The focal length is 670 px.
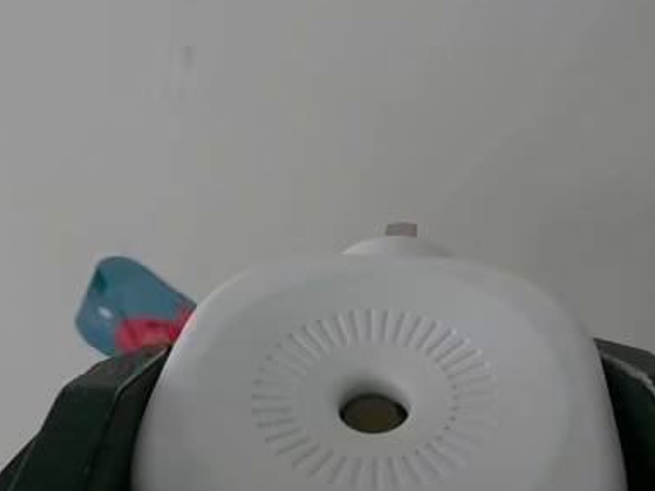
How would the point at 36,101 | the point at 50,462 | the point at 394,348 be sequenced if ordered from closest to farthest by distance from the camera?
the point at 50,462 → the point at 394,348 → the point at 36,101

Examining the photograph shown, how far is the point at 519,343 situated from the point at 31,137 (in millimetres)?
278

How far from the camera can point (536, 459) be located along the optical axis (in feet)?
0.231

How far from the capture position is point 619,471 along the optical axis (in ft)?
0.237

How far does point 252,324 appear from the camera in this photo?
8.8cm

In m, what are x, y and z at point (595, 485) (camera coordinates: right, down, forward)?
(0.028, 0.025, 0.069)

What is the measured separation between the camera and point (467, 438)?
74 millimetres

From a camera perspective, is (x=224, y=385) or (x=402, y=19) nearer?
(x=224, y=385)

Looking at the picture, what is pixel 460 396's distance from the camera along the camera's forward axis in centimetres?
7.9

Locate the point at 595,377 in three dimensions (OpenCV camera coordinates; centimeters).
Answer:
(3.2, 1.6, 8.0)

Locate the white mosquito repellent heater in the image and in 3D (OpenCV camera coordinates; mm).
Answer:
[375, 428], at (6, 23, 82)

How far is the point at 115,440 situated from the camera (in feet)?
0.236

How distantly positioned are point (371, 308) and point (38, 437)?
44 mm

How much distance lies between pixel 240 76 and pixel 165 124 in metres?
0.044

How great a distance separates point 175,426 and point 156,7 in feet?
0.655

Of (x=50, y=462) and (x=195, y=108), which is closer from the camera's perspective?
(x=50, y=462)

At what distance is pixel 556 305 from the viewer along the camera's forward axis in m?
0.089

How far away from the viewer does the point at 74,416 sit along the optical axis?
0.235 ft
